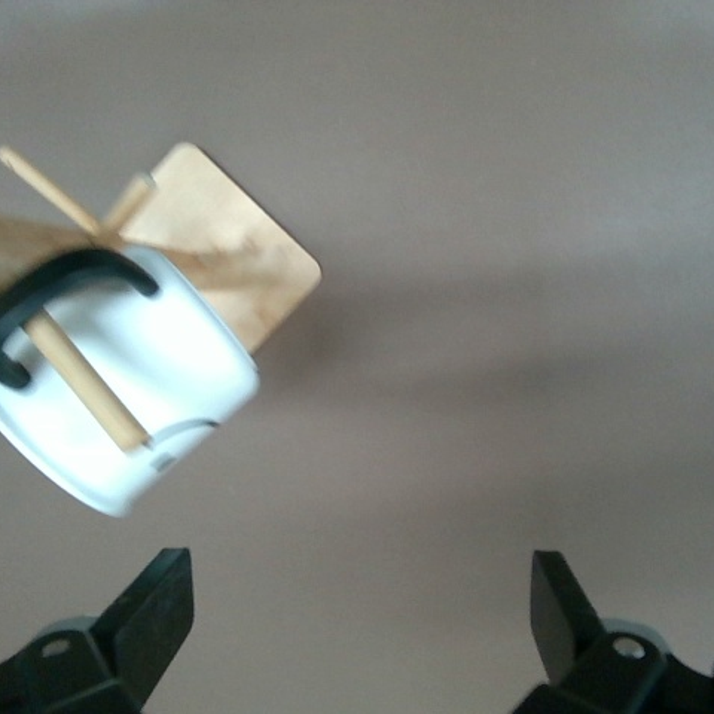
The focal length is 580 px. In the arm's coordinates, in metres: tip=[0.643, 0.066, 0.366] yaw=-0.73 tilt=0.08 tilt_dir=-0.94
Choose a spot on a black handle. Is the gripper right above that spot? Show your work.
Black handle: pixel (78, 268)
Where the gripper would land: (358, 390)
Error right in the picture ≈ -0.095 m
Error up in the picture ≈ 0.093 m
Picture right, in the arm's axes = (cos(yaw), sin(yaw)) = (cos(-0.73), sin(-0.73)) = (0.745, -0.667)
Picture up, in the arm's axes = (-sin(yaw), cos(yaw)) = (0.667, 0.745)
Move = error right · picture right + error up · picture up = -0.095 · (0.745, -0.667) + 0.093 · (0.667, 0.745) = (-0.009, 0.133) m
Target = tip + move = (0.643, 0.066) + (-0.009, 0.133) = (0.634, 0.199) m
Length of the move = √((-0.009)² + 0.133²) = 0.133 m
Lined up (within 0.02 m)? 0.133 ≥ 0.02, so no
